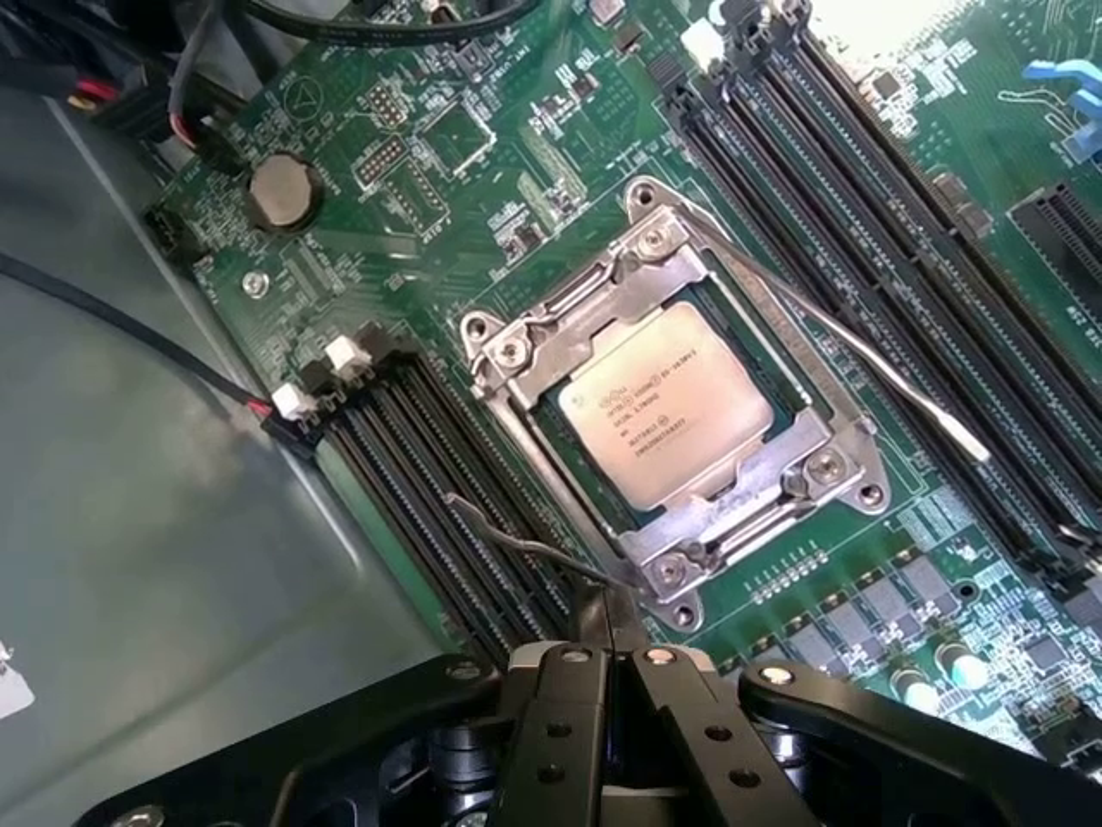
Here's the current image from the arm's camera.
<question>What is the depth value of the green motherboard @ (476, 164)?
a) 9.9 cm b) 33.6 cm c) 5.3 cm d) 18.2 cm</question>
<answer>d) 18.2 cm</answer>
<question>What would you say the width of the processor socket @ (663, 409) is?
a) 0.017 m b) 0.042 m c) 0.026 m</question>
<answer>b) 0.042 m</answer>
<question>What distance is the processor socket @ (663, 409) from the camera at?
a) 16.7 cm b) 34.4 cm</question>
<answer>a) 16.7 cm</answer>
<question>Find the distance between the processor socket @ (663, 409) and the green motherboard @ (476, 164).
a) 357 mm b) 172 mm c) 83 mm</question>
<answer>c) 83 mm</answer>
